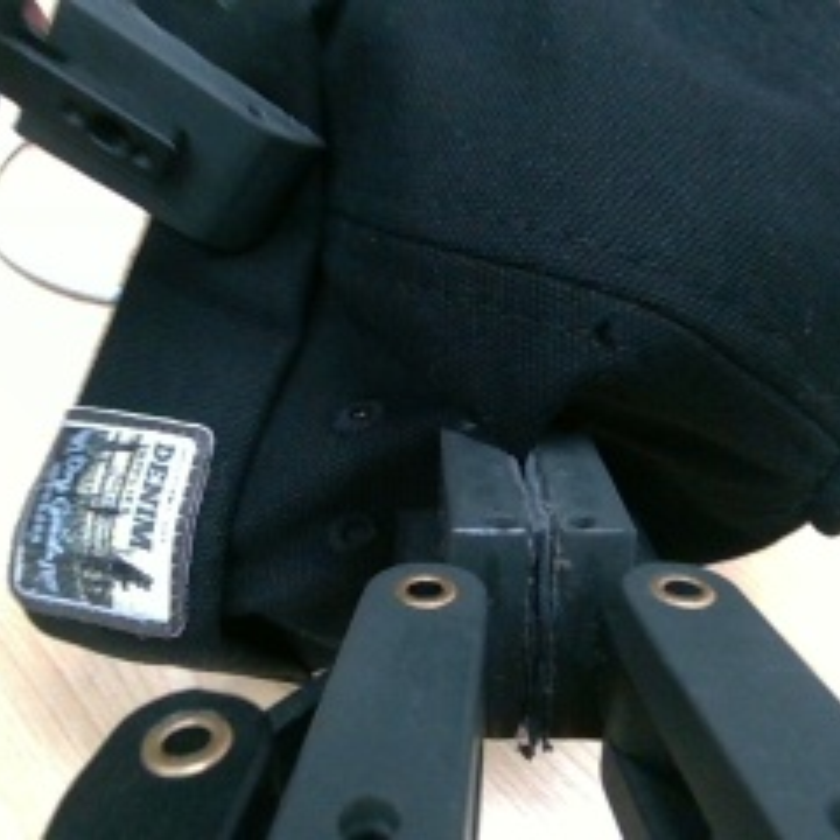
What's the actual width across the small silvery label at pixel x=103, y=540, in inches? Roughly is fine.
1 in.

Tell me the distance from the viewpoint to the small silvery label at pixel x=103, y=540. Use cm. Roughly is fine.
12 cm.

